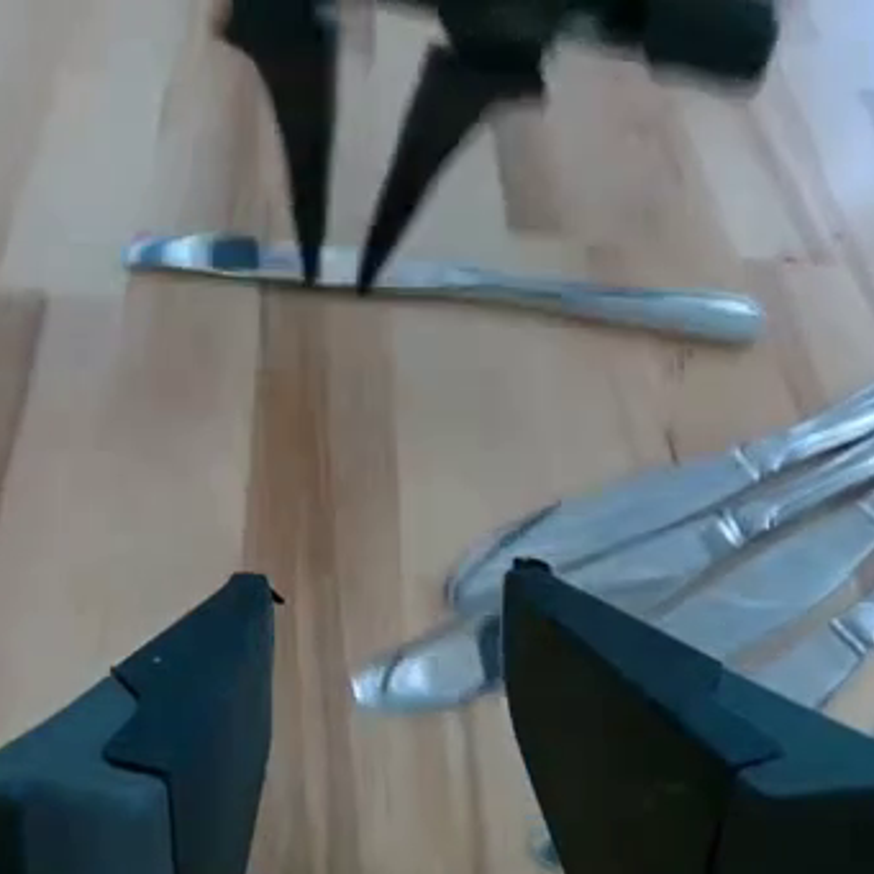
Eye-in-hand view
- Ignoring left-right and up-down, how far ahead of the fingers along the approach axis is the single knife at x=524, y=290 (inches)? Number only.
= 8.2
- how much to move the arm left or right and up or down so it lines up with the single knife at x=524, y=290
I need it in inches. Number only. Positive means right and down.
= [2.5, -0.5]
